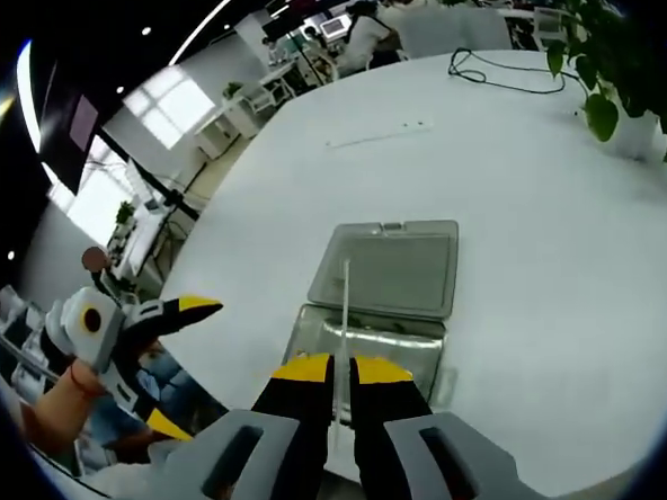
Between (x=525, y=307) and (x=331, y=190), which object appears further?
(x=331, y=190)

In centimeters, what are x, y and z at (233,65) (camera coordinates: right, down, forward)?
(-254.1, -457.8, 424.4)

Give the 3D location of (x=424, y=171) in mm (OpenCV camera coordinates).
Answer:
(143, -125, 346)

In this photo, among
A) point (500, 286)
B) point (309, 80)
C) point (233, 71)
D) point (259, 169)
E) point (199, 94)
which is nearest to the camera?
point (500, 286)

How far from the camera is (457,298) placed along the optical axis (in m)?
0.228

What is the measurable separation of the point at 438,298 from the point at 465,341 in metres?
0.055

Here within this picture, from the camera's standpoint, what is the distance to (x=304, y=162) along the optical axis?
54.8cm

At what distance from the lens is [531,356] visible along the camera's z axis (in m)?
0.154

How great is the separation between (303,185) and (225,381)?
15.99 inches

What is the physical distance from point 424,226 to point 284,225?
0.271 metres

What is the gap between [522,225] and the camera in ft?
0.730

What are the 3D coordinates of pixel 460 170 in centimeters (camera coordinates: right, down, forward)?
(19.2, -12.1, 31.2)

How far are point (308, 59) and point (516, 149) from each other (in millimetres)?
3826

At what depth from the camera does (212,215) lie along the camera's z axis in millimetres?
678

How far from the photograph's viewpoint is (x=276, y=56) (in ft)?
9.465

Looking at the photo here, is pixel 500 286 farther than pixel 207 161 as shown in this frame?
No

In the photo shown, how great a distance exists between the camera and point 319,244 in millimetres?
371

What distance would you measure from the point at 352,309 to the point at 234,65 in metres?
6.651

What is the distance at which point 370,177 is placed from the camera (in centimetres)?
40.1

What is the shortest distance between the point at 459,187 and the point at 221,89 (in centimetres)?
609.0

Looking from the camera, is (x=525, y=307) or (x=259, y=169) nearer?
(x=525, y=307)

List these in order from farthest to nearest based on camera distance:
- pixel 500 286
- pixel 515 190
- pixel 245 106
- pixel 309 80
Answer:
1. pixel 309 80
2. pixel 245 106
3. pixel 515 190
4. pixel 500 286

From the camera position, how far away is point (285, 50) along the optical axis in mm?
2660
